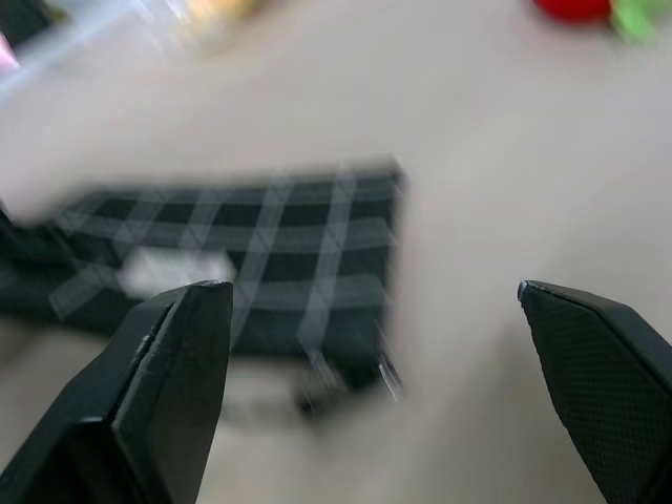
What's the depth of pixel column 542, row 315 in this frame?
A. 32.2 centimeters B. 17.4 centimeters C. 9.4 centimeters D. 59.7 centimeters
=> C.
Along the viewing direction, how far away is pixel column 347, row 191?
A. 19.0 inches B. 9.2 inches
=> B.
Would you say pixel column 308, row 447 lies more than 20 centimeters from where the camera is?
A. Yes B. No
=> B.
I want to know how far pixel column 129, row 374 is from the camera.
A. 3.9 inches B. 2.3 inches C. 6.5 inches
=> B.
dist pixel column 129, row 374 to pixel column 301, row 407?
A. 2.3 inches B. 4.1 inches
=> B.
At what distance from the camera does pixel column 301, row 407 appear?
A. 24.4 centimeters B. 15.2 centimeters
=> B.
